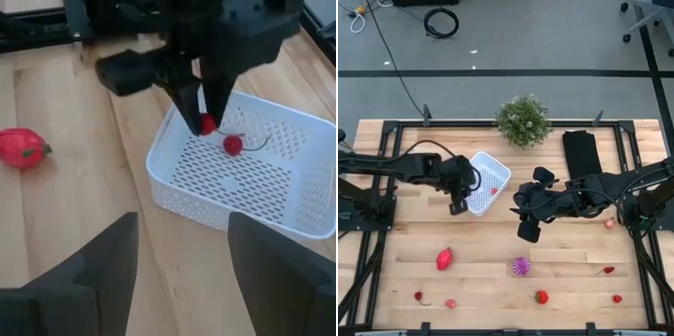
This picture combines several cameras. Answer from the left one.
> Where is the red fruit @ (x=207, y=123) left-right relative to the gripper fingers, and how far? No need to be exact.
right 39 mm
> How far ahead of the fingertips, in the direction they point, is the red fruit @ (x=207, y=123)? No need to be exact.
approx. 210 mm
